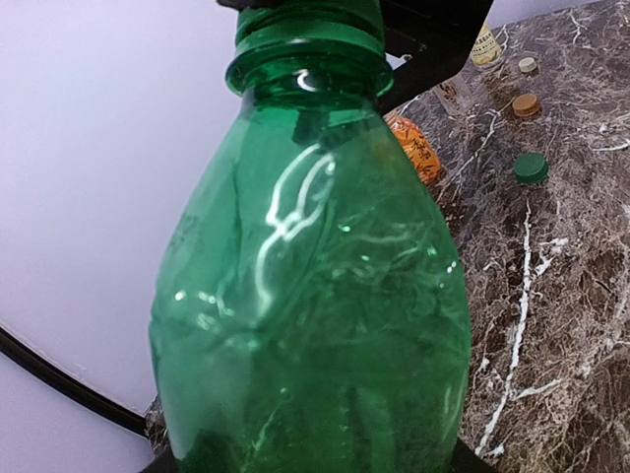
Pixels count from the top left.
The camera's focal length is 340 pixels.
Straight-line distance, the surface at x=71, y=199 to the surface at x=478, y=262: 618 millimeters.
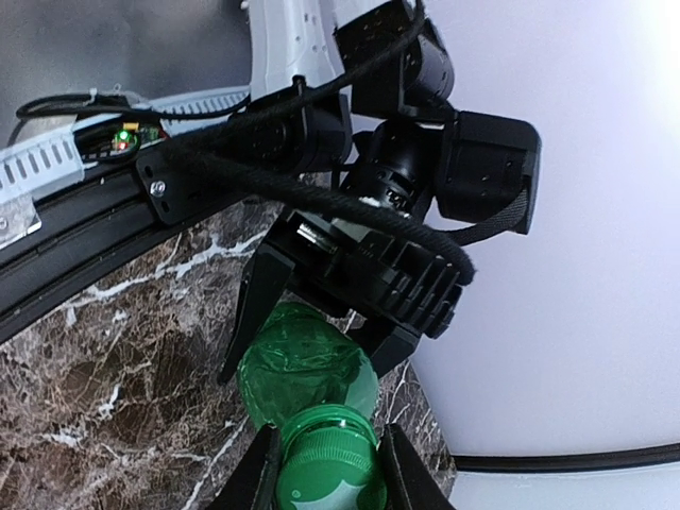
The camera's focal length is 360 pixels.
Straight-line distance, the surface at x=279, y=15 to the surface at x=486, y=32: 259 millimeters.
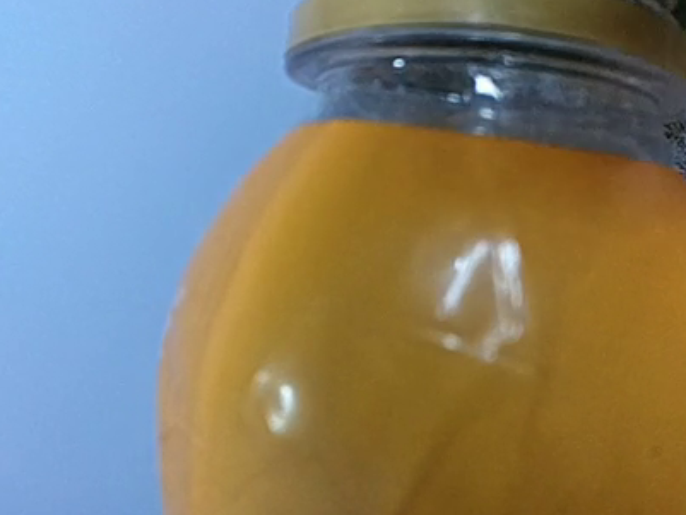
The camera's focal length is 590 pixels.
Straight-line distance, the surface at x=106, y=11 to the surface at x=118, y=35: 31 millimeters.
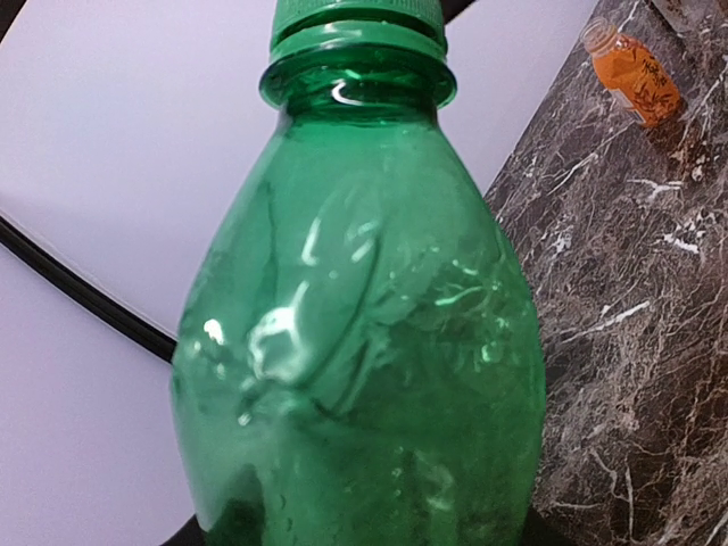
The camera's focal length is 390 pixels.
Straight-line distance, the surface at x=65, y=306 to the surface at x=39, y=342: 120 millimeters.
